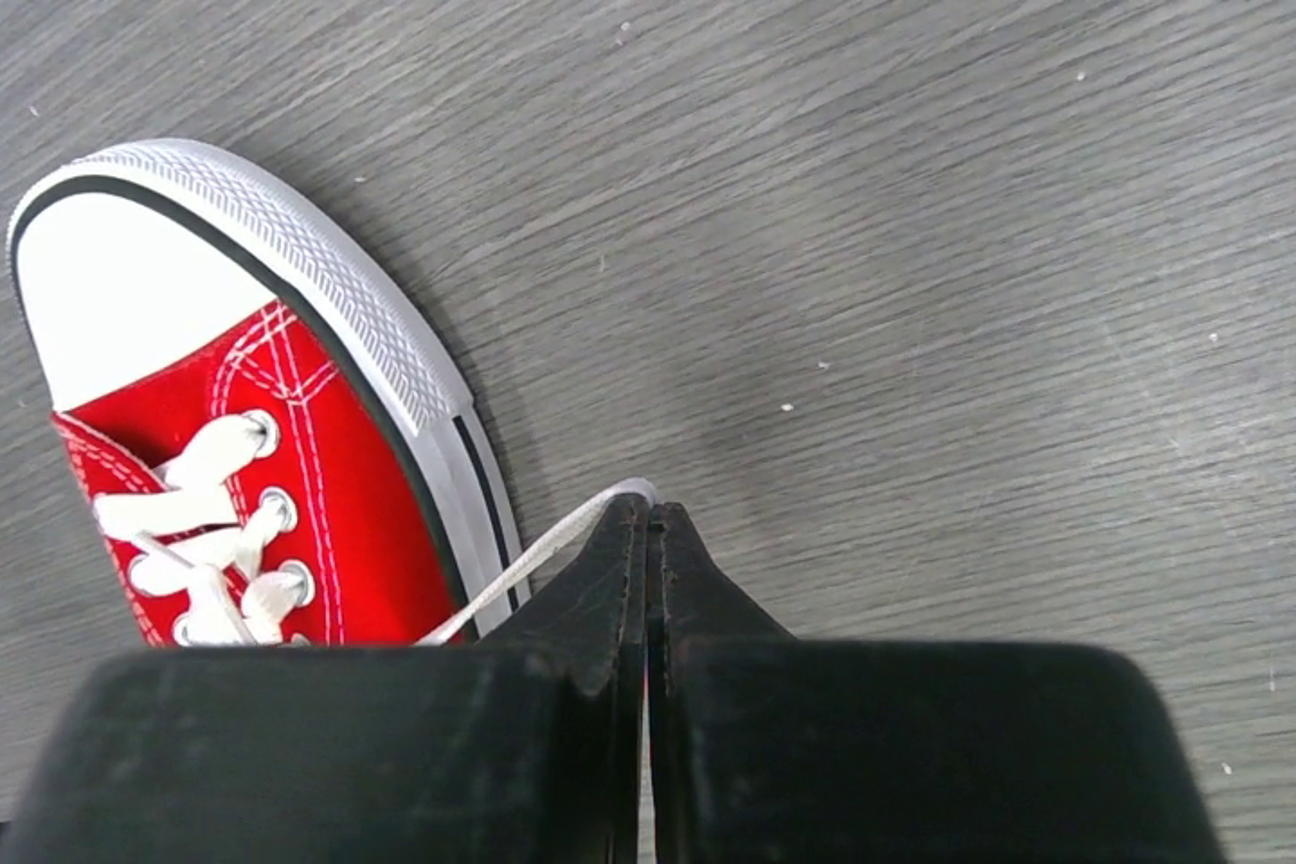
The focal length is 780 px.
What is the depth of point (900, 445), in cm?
16.0
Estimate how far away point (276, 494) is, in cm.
15.8
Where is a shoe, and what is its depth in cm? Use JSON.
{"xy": [265, 422], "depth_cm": 15.7}
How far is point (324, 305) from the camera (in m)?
0.16
